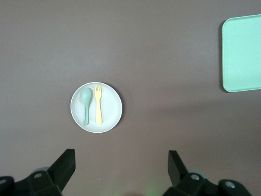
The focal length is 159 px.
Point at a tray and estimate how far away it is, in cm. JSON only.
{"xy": [242, 53], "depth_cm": 57.7}
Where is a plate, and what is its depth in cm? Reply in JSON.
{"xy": [111, 107], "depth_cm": 62.2}
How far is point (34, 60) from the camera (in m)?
0.598
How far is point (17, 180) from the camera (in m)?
0.681
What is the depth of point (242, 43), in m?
0.572
